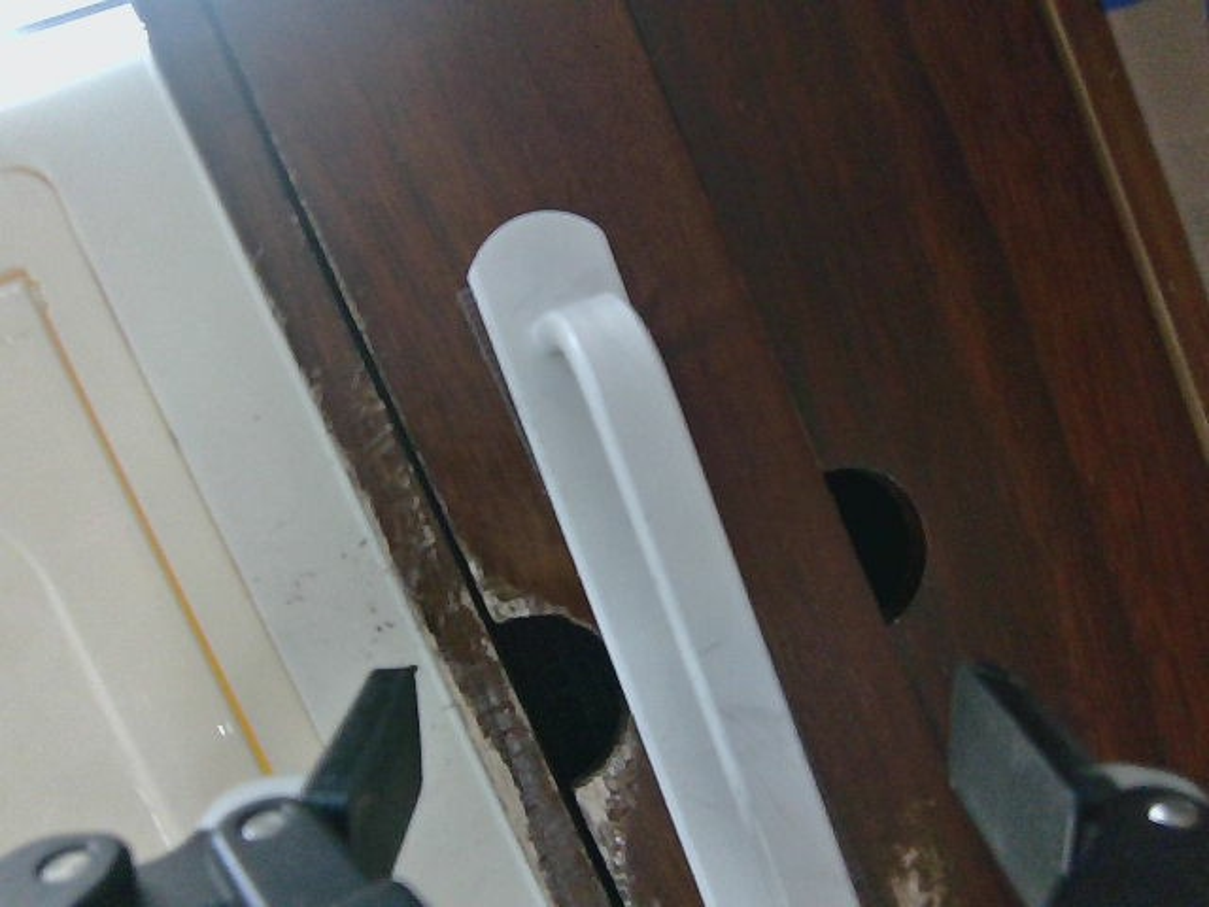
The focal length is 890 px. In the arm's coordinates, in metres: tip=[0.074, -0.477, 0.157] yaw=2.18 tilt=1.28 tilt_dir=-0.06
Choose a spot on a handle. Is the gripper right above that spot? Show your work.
Handle: at (664, 624)
Where the gripper would land: (697, 658)
Offset right in the picture ≈ -0.011 m
Offset up in the picture ≈ -0.008 m (measured parallel to the ground, though from here the point appears above the landing spot)
Picture right, in the arm's axes = (cos(yaw), sin(yaw)) = (cos(2.18), sin(2.18)) = (-0.572, 0.820)
Picture up, in the arm's axes = (-sin(yaw), cos(yaw)) = (-0.820, -0.572)
Move = offset right * picture right + offset up * picture up = -0.011 * (-0.572, 0.820) + (-0.008) * (-0.820, -0.572) = (0.013, -0.004) m
Target = tip + move = (0.074, -0.477) + (0.013, -0.004) = (0.087, -0.481) m
Distance to move = sqrt(0.013^2 + (-0.004)^2) = 0.014 m
Lined up (within 0.02 m)? 0.014 < 0.02, so yes
